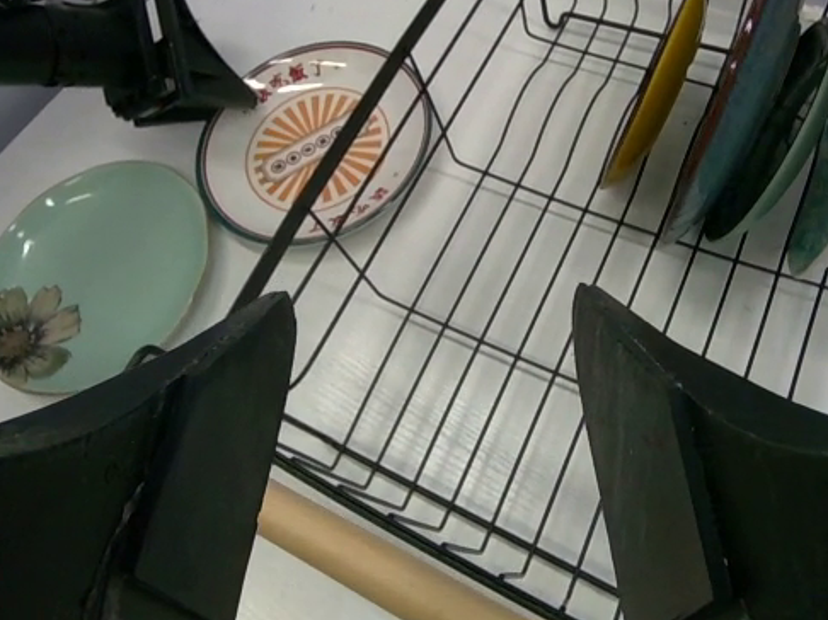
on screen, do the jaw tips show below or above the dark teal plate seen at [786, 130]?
Below
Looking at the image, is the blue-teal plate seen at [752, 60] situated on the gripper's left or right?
Right
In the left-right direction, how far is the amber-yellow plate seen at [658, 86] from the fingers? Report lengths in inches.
4.9 inches right
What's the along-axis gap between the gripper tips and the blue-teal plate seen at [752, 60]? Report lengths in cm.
17.0 centimeters
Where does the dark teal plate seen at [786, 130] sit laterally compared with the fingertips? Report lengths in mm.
184 millimeters right
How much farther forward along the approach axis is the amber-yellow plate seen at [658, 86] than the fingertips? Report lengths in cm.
22.8 centimeters
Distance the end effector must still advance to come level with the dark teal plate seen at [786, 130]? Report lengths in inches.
7.4 inches
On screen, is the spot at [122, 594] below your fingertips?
Yes
